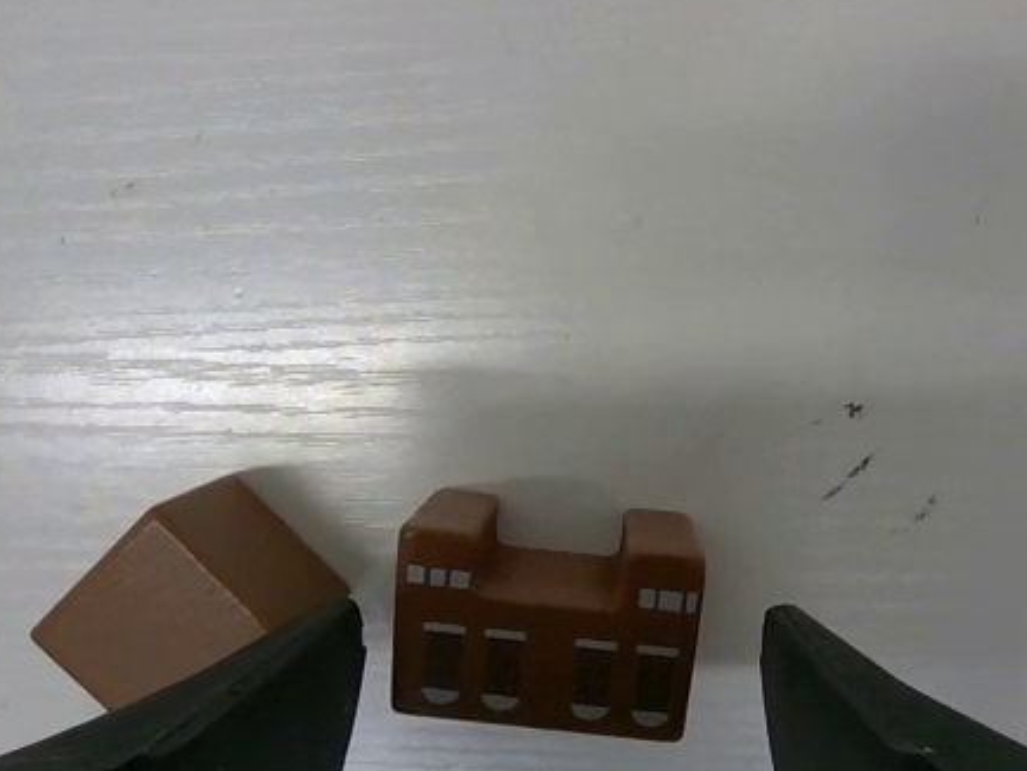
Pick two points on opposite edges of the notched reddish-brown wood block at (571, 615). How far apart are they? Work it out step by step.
True span ≈ 4.4 cm
Edge pixels: (397, 597), (698, 629)
Span in the image = √((698 − 397)² + (629 − 597)²) = 303 px
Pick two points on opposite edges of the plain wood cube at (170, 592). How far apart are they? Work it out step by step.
True span ≈ 4.1 cm
Edge pixels: (50, 656), (293, 529)
Span in the image = √((293 − 50)² + (656 − 529)²) = 274 px
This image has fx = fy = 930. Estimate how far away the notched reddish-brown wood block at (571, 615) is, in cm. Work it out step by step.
Distance = focal length × true span / span in the image = 930 × 4.4 / 303 = 13.5 cm
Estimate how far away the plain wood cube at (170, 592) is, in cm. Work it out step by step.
Distance = focal length × true span / span in the image = 930 × 4.1 / 274 = 13.9 cm
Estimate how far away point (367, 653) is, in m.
0.17
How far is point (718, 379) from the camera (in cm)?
15.6
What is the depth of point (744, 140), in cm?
14.8
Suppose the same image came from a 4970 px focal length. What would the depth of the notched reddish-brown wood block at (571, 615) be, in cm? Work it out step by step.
Distance = focal length × true span / span in the image = 4970 × 4.4 / 303 = 72.2 cm
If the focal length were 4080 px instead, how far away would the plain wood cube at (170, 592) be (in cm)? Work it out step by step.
Distance = focal length × true span / span in the image = 4080 × 4.1 / 274 = 61.1 cm
